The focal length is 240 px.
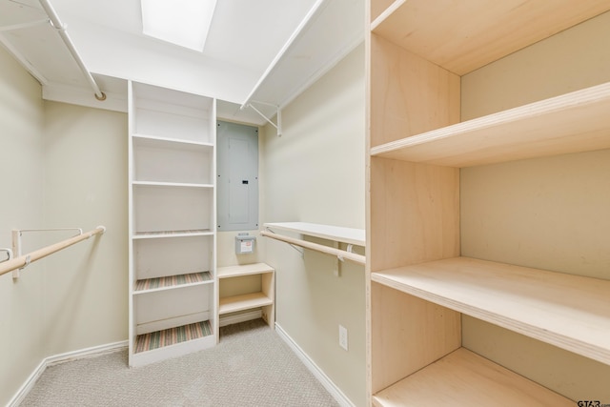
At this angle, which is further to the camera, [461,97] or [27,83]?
[27,83]

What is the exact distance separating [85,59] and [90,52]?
66mm

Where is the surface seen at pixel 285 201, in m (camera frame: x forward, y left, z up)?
(2.29, 0.19, 0.02)

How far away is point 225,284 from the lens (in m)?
2.52

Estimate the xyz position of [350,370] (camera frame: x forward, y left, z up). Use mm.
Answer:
(1463, -280, -1031)

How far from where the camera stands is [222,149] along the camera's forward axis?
8.29 ft

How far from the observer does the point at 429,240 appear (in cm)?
82

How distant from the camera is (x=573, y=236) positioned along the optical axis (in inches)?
24.8

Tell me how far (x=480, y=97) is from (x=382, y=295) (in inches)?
29.7

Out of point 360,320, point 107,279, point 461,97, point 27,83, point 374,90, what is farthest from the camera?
point 107,279

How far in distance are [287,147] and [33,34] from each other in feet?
5.50

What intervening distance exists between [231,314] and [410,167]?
96.5 inches

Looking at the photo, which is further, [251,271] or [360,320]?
[251,271]

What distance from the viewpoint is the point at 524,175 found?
2.36 feet

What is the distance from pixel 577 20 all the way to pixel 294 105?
175cm

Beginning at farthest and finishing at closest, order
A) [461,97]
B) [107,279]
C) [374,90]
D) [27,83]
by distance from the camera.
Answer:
1. [107,279]
2. [27,83]
3. [461,97]
4. [374,90]

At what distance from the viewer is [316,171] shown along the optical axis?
1797mm

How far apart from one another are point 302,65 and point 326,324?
1862mm

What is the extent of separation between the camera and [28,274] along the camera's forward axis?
165 cm

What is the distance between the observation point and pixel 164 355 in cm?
196

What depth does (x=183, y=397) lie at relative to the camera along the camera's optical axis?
5.16 feet

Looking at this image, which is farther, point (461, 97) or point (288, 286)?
point (288, 286)

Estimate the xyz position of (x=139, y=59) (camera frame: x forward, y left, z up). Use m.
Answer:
(2.00, 1.40, 1.22)
